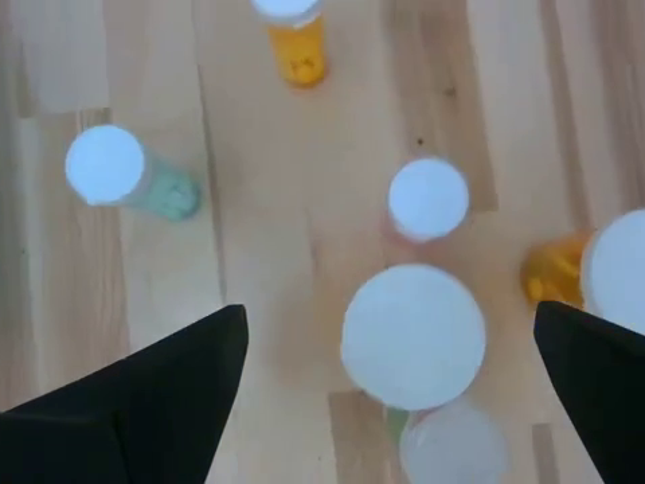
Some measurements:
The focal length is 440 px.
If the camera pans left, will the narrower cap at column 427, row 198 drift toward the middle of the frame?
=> no
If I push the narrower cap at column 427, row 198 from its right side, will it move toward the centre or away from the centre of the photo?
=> toward the centre
